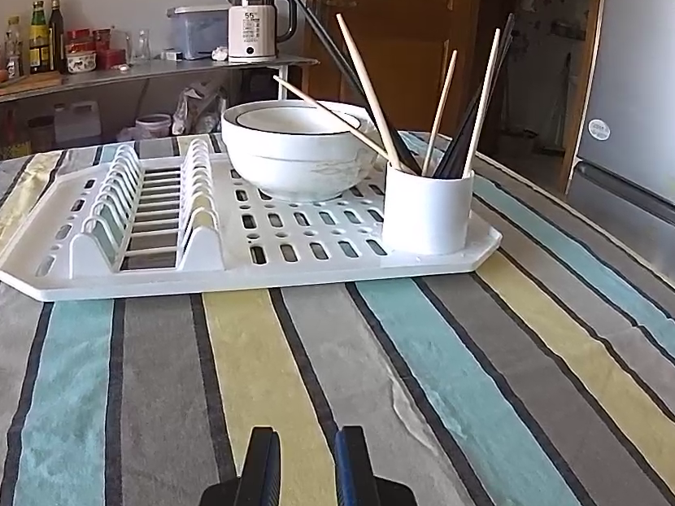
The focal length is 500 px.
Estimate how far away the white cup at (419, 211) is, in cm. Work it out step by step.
Actual span ≈ 6.5 cm
Edges: (384, 209), (468, 216)
Span in pixels = √((468 − 384)² + (216 − 209)²) = 84 px
Distance = focal length × actual span / span in pixels = 500 × 6.5 / 84 = 38.7 cm
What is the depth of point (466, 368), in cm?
27.7
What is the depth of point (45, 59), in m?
1.323
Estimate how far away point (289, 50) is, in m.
1.508
